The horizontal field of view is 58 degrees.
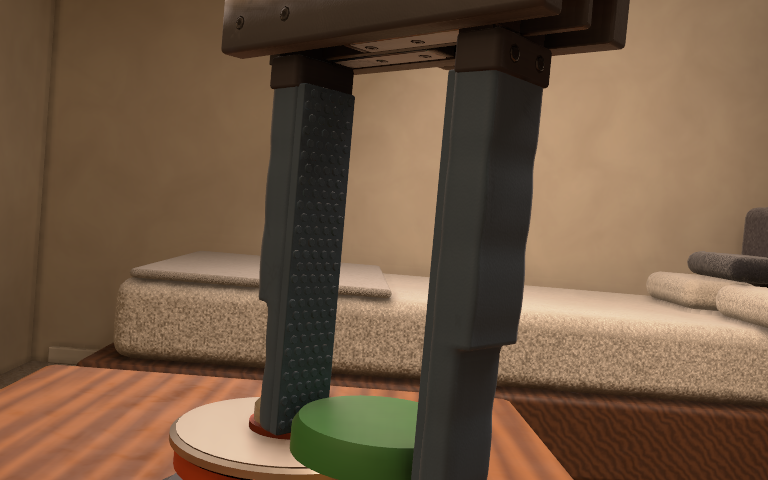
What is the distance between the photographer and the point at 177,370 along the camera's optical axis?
2461 millimetres

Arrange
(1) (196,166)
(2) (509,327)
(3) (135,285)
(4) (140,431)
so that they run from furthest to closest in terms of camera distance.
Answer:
(1) (196,166), (3) (135,285), (4) (140,431), (2) (509,327)

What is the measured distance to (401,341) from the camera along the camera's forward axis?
8.273 ft

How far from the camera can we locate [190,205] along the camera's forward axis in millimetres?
3792

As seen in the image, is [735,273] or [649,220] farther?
[649,220]

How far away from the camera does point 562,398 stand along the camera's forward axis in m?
2.531

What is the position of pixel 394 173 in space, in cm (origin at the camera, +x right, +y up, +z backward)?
(5.8, 36.7, -383.3)

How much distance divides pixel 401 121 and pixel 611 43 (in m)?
3.684

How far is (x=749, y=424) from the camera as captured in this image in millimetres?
2551

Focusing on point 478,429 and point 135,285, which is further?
point 135,285

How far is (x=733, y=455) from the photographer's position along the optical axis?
2.553 m

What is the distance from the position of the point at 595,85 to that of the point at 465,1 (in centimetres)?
394.6

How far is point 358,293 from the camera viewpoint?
252.9 centimetres

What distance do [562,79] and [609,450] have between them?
2.126 metres

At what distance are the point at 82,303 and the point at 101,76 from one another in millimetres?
1235

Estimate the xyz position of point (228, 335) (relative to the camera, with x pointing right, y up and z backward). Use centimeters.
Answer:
(-55.8, -34.3, -249.3)

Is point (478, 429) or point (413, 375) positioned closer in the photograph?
point (478, 429)

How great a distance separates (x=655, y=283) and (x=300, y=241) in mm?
3486

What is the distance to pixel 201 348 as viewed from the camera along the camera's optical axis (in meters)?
2.491

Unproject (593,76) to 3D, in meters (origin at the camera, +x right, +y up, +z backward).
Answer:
(1.164, 0.909, -3.859)

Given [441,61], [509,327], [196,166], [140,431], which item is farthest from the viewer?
[196,166]

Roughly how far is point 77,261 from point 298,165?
12.822ft

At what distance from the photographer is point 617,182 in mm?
3890
